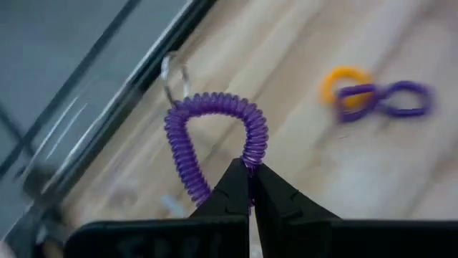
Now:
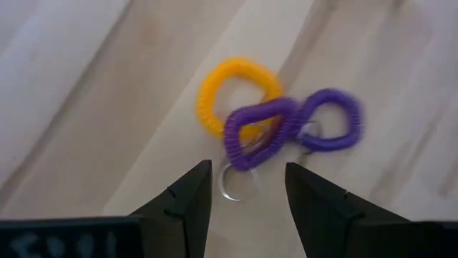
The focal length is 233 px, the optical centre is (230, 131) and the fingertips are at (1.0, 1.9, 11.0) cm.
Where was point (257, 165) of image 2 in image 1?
[354, 120]
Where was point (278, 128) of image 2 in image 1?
[370, 101]
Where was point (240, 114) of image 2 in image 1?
[344, 89]
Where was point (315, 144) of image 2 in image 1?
[394, 111]
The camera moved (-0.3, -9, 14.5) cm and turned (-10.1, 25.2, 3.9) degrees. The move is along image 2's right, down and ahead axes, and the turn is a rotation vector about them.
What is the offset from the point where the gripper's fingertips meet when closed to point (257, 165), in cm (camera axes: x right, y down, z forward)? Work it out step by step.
Match in image 1: (354, 120)
Lens distortion: small
Corrected for the turn = (354, 120) rotated by (10.1, -25.2, -3.9) degrees = (241, 77)
Parallax in y = 77 - 165 = -88 px
Pixels from centre = 77 - 131 = -54 px
Depth = (focal length * move down - pixels from centre * move ahead) / parallax = (233 * (-9) - (-54) * 14.5) / (-88) = (-2097 - (-783)) / (-88) = -1314 / (-88) = 14.9 cm
Right of the camera = (x - centre x) * depth / focal length = (257 - 230) * 14.9 / 233 = 1.7 cm
Down from the camera = (y - centre y) * depth / focal length = (165 - 131) * 14.9 / 233 = 2.2 cm
Offset = (right, down, depth) - fingertips = (1.7, 2.2, 14.9) - (1.0, 1.9, 11.0) = (0.7, 0.3, 3.9) cm
Between the fingers? no
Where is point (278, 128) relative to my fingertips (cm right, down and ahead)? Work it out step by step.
Match in image 1: (370, 101)
Lens distortion: small
Corrected for the turn = (370, 101) rotated by (10.1, -25.2, -3.9) degrees = (253, 59)
Parallax in y = 59 - 128 = -69 px
Pixels from centre = 59 - 131 = -72 px
Depth = (focal length * move down - pixels from centre * move ahead) / parallax = (233 * (-9) - (-72) * 14.5) / (-69) = (-2097 - (-1044)) / (-69) = -1053 / (-69) = 15.3 cm
Right of the camera = (x - centre x) * depth / focal length = (278 - 230) * 15.3 / 233 = 3.2 cm
Down from the camera = (y - centre y) * depth / focal length = (128 - 131) * 15.3 / 233 = -0.2 cm
Offset = (right, down, depth) - fingertips = (3.2, -0.2, 15.3) - (1.0, 1.9, 11.0) = (2.2, -2.1, 4.3) cm
Between the fingers? no
